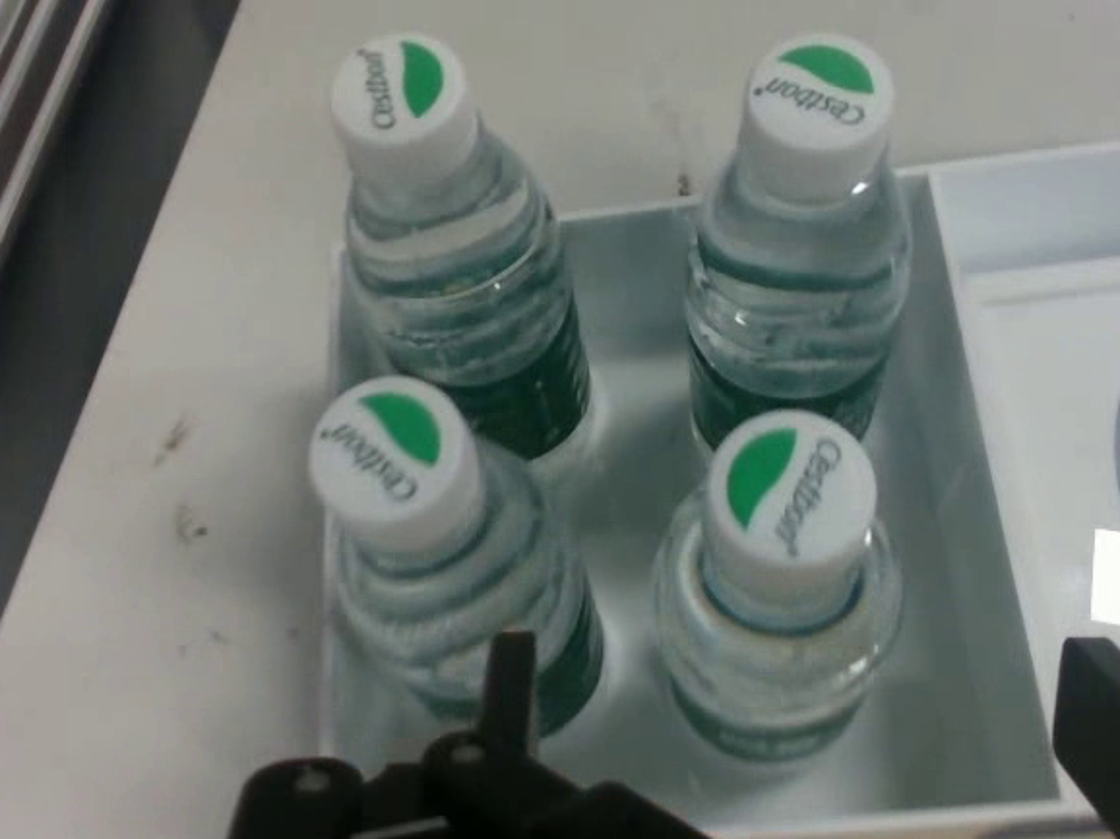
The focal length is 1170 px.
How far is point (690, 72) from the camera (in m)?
0.486
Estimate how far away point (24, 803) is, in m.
0.400
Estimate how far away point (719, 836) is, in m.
0.298
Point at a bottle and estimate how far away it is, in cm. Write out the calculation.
Pixel: (799, 256)
Edges: (694, 242), (909, 242)
Apparent span = 909 - 694 = 215 px
Real span: about 5.3 cm
Distance from the camera = focal length * real span / apparent span = 1170 * 5.3 / 215 = 28.8 cm
